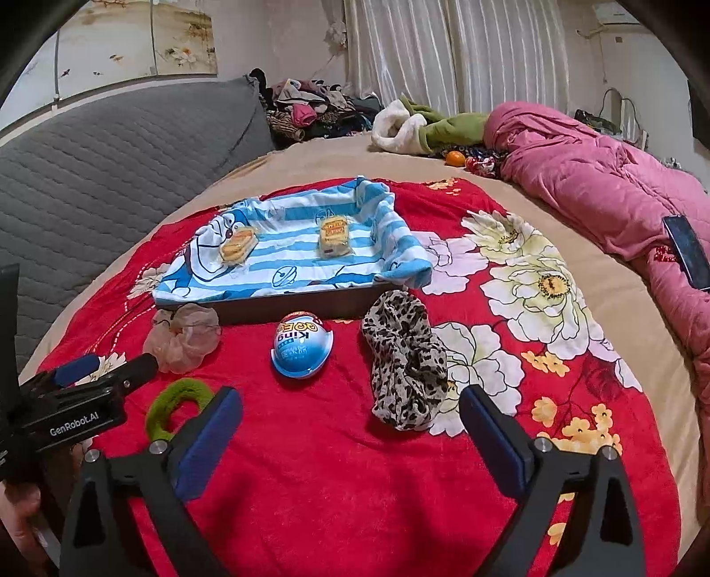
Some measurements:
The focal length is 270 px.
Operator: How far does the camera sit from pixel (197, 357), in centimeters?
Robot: I'd say 24.3 centimeters.
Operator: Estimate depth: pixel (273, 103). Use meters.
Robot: It's 1.495 meters away.
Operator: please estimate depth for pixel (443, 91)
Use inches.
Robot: Depth: 69.3 inches.
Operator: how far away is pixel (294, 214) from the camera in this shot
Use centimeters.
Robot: Pixel (294, 214) sits about 43.9 centimeters away.
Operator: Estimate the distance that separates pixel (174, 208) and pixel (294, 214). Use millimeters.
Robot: 723 millimeters
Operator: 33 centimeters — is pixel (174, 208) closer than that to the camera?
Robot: No.
